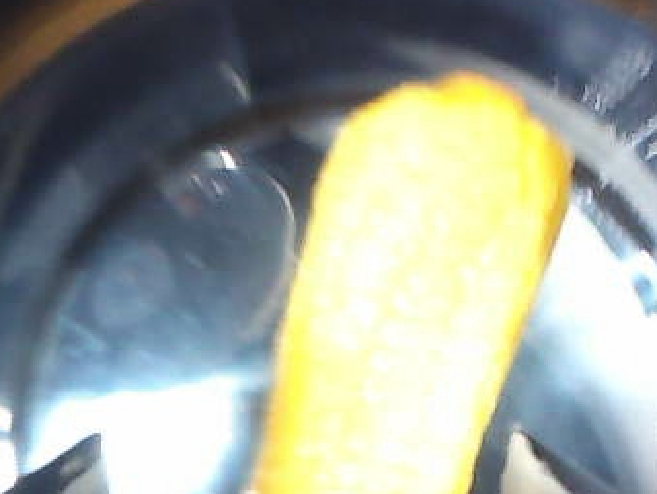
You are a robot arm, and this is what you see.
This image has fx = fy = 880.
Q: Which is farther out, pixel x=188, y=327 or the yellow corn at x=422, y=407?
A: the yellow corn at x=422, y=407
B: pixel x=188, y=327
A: B
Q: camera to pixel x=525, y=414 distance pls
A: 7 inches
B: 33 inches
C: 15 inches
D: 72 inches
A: A
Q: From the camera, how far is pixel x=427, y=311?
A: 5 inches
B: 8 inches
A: A
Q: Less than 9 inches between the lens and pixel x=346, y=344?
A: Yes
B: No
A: A
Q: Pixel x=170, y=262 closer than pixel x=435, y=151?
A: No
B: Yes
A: A
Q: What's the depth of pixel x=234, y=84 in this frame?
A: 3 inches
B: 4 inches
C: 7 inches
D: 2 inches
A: C
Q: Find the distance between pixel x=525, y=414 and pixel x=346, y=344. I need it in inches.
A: 3 inches
